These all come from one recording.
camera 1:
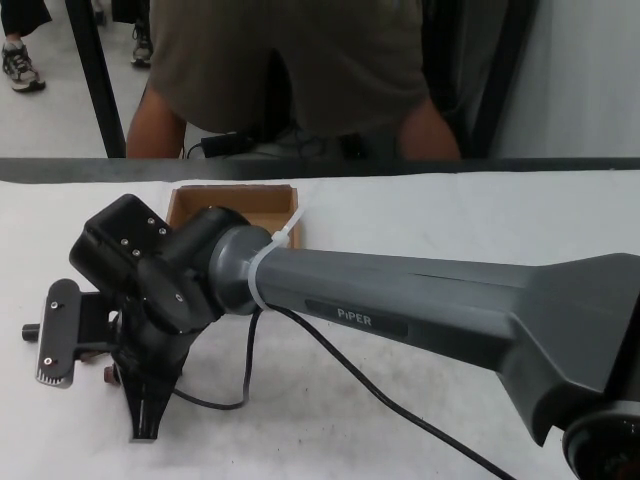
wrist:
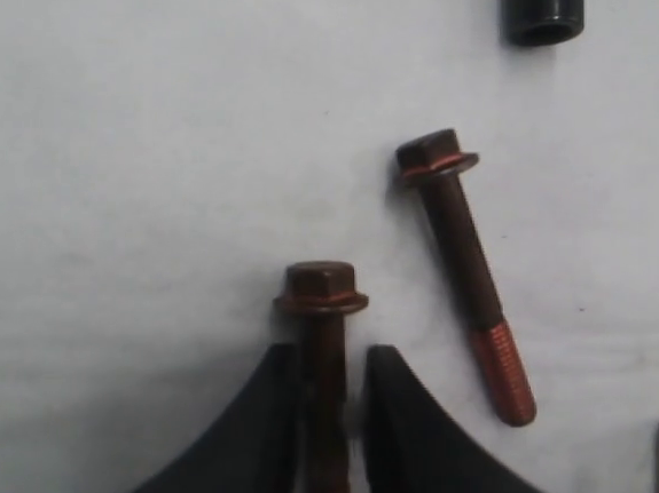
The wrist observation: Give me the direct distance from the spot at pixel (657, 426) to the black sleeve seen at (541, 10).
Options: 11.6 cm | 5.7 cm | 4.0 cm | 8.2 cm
11.6 cm
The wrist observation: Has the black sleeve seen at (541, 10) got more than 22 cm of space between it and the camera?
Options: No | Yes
No
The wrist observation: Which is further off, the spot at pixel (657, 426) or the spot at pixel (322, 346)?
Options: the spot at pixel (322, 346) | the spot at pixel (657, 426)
the spot at pixel (657, 426)
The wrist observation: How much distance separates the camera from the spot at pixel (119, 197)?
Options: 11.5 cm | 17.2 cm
11.5 cm
